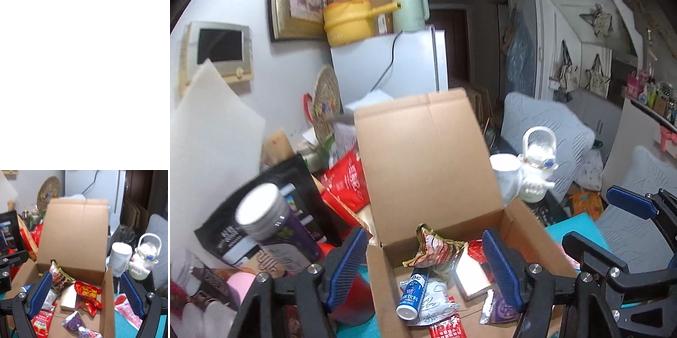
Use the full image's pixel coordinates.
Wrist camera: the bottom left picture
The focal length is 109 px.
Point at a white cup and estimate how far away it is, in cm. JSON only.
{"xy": [120, 260], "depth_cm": 38.2}
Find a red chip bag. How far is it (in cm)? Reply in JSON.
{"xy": [88, 294], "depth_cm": 30.2}
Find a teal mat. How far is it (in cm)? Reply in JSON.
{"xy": [126, 332], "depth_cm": 22.8}
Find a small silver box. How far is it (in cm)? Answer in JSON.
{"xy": [68, 297], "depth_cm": 29.6}
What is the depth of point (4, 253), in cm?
25.6
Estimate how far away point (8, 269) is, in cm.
9.0
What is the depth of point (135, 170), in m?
2.701
